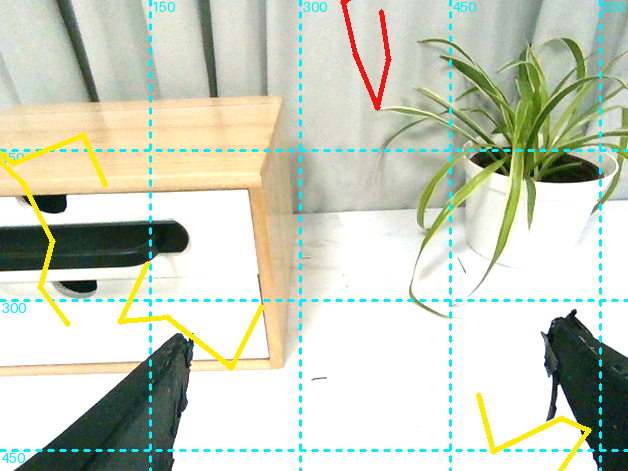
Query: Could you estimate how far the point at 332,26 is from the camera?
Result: roughly 0.568 m
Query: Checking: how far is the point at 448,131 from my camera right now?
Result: roughly 0.652 m
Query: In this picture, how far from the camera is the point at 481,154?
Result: roughly 0.574 m
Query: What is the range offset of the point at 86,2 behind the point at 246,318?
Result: roughly 0.127 m
